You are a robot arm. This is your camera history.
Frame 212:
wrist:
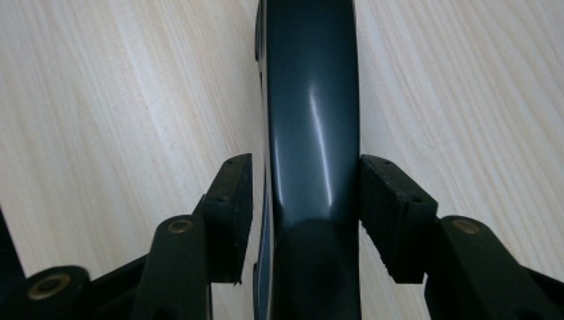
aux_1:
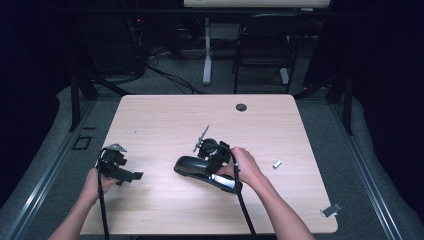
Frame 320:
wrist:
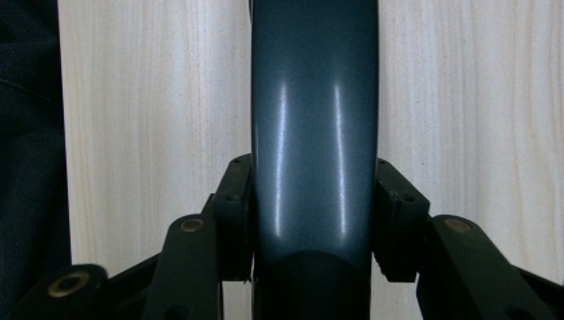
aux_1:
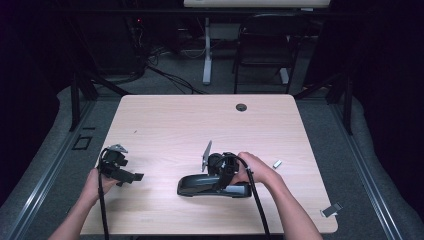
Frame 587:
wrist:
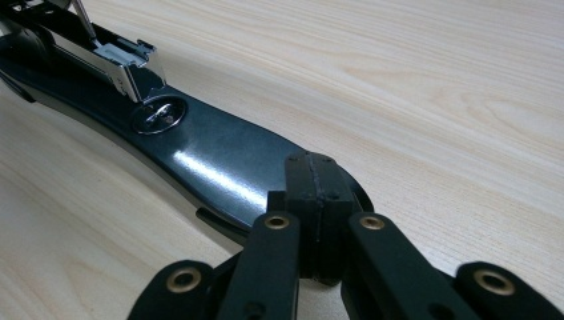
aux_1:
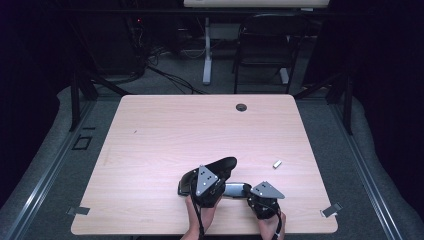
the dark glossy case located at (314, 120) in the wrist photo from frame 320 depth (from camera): 0.08 m
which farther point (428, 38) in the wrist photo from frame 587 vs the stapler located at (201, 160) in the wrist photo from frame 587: point (428, 38) in the wrist photo from frame 587
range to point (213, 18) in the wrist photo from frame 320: 0.16 m
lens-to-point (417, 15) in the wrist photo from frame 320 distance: 0.15 m
